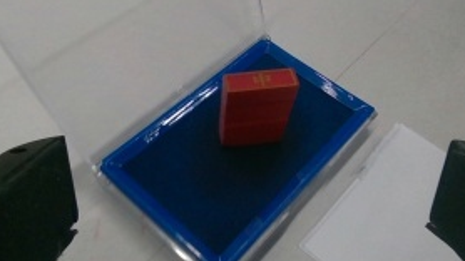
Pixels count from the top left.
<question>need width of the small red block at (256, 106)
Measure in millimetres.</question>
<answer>33mm</answer>
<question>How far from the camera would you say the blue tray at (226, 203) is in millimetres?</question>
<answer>175mm</answer>
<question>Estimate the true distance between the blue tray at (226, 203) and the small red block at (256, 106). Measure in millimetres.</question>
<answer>48mm</answer>
